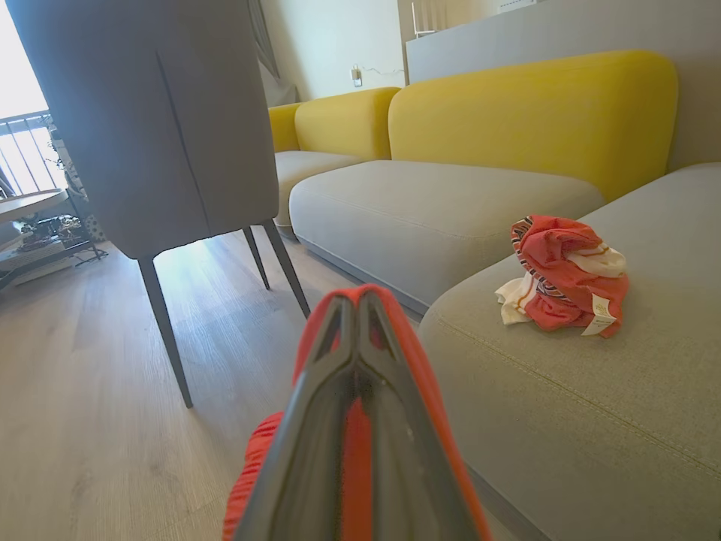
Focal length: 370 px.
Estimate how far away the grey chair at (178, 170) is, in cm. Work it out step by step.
True size ≈ 38.4 cm
Endpoints: (93, 205), (271, 133)
Size in the image = √((271 − 93)² + (205 − 133)²) = 192 px
Depth = focal length × true size / size in the image = 370 × 38.4 / 192 = 74.0 cm
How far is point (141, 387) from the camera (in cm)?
104.3
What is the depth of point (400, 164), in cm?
148.0
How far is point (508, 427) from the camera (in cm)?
45.9
